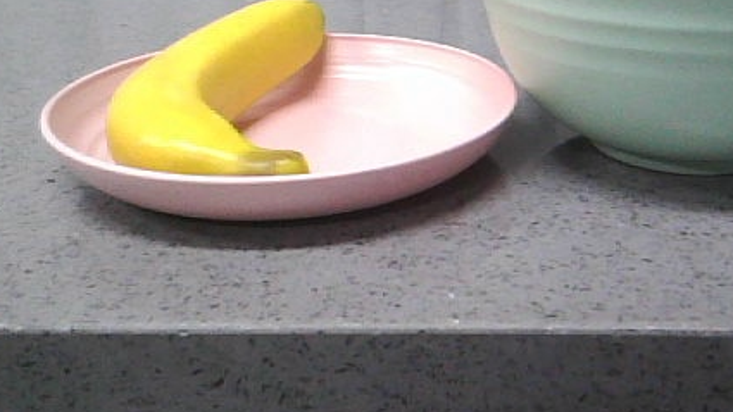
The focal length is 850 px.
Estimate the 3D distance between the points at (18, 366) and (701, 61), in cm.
23.7
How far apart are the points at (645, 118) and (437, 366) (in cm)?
12.1
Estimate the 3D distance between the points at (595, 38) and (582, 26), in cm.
0.7
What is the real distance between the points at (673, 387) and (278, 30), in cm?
25.2
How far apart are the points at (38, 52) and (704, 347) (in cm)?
82.9
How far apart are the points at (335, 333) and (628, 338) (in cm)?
8.7
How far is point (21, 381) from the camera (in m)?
0.258
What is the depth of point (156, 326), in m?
0.253
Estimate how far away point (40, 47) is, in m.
0.868
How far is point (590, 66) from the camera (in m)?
0.304
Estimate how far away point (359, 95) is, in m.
0.445
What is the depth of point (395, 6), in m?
0.848
